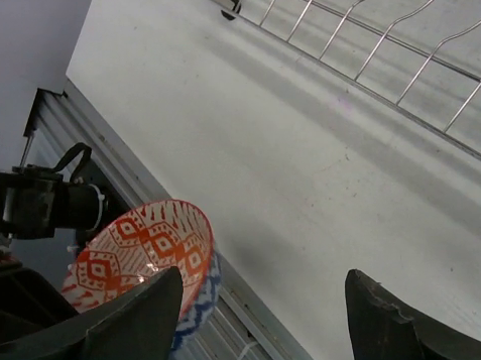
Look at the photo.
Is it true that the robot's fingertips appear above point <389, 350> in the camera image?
Yes.
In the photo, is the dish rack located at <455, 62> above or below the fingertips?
Above.
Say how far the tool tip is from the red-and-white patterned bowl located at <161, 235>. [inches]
6.2 inches.
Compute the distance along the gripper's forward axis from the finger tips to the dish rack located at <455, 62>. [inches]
7.7 inches.
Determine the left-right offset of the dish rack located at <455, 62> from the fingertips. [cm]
13.2 centimetres right.
